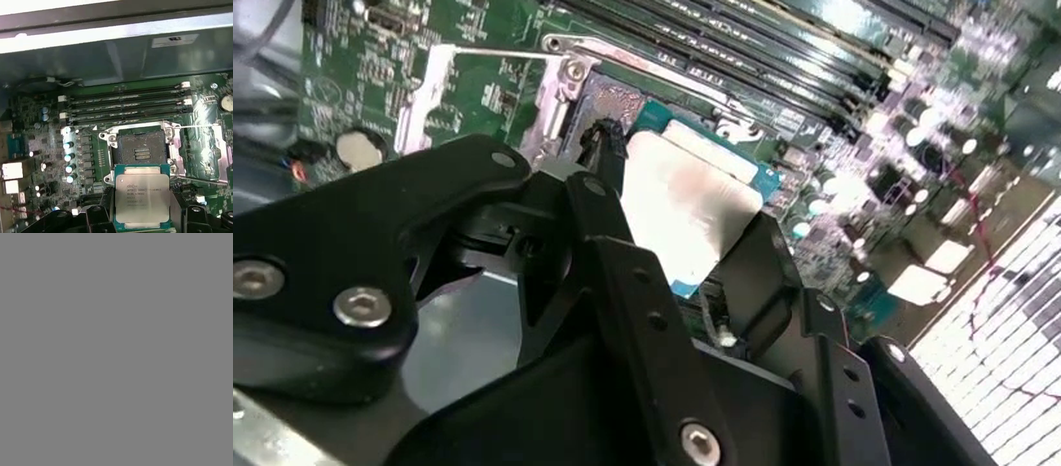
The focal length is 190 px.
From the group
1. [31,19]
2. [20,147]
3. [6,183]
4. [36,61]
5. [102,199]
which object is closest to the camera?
[31,19]

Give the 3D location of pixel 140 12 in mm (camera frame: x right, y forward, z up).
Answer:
(12, 92, 50)

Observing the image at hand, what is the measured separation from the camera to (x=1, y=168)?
0.736 ft

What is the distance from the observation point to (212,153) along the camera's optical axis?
23.2 centimetres

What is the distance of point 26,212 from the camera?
0.237m

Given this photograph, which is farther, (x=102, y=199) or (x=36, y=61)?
(x=36, y=61)

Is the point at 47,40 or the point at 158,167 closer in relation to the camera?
the point at 47,40

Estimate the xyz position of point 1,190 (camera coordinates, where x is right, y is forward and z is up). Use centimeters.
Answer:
(-12.9, 22.3, -8.3)

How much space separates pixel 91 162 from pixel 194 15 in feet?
0.638

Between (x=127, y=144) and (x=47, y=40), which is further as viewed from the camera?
(x=127, y=144)

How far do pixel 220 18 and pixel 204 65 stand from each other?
0.402 feet

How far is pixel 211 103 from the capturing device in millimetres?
234

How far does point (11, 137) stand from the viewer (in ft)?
0.813

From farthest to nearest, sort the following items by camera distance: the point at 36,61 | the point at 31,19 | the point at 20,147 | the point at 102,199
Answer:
the point at 20,147, the point at 36,61, the point at 102,199, the point at 31,19

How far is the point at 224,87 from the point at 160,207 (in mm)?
173

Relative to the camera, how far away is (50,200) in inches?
9.79

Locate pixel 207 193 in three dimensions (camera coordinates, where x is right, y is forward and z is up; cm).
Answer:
(11.4, 23.1, -9.7)

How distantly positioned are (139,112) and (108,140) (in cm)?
5.3

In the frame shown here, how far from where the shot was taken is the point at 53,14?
0.096m

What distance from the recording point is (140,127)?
240mm

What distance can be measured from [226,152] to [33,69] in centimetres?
19.2

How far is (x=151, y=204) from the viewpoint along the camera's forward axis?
0.148m

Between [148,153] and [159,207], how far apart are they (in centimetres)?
9.4
